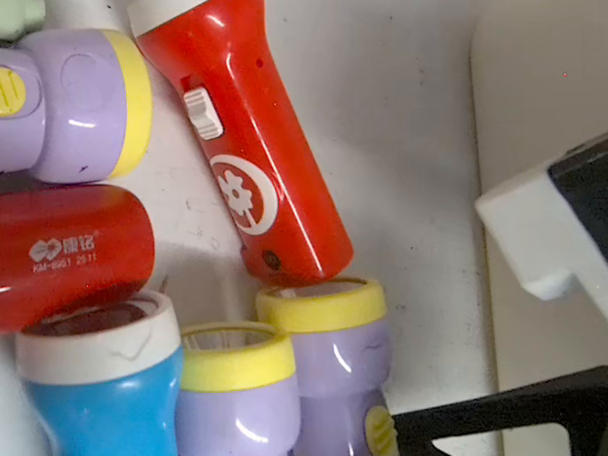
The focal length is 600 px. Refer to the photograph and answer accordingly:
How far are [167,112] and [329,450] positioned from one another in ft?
0.412

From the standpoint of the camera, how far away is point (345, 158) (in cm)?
30.4

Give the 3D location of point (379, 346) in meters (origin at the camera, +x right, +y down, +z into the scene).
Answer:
(0.022, 0.037, 0.235)

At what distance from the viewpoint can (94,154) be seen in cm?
16.2

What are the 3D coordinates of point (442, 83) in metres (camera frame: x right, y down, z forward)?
(0.071, -0.077, 0.369)

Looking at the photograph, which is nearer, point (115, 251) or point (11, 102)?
point (11, 102)

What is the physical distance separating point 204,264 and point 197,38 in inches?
3.27

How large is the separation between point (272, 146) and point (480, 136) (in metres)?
0.187

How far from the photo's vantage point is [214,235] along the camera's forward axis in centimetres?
24.2

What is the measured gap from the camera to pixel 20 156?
0.149m

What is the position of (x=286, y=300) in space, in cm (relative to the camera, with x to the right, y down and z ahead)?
(-0.8, 2.3, 22.7)

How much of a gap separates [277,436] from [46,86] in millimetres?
121

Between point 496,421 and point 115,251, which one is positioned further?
point 496,421

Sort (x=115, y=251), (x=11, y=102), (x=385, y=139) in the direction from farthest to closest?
(x=385, y=139) > (x=115, y=251) > (x=11, y=102)

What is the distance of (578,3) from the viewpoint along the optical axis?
1.107 ft

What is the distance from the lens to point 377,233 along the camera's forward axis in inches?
12.38

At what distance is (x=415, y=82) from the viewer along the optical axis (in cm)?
35.2

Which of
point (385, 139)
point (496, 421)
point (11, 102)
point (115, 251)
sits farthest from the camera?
point (385, 139)

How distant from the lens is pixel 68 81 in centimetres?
15.2

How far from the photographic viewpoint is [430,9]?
1.220ft

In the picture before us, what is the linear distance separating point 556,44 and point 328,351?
205 millimetres

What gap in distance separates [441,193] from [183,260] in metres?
0.170

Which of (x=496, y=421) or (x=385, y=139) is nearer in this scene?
(x=496, y=421)
